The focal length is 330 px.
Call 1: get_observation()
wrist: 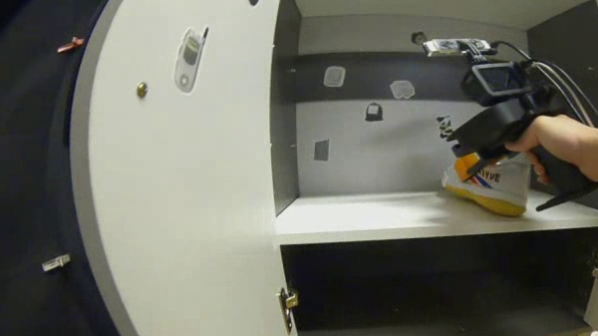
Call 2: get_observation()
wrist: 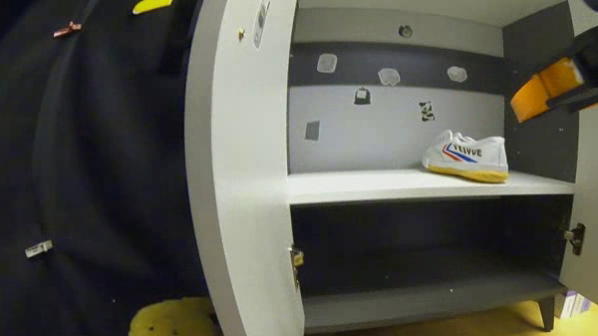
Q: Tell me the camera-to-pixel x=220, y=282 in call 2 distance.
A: 153mm
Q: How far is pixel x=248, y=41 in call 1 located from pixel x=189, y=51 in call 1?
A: 111mm
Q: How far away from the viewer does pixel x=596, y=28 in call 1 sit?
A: 298mm
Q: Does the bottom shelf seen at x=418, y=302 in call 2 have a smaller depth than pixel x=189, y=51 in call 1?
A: no
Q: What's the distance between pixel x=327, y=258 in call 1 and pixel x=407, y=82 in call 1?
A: 425mm
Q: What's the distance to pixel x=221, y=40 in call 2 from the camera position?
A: 149mm
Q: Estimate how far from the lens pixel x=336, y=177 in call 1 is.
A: 621mm
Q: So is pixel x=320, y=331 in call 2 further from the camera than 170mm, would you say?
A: yes
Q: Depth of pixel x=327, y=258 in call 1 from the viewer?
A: 601mm
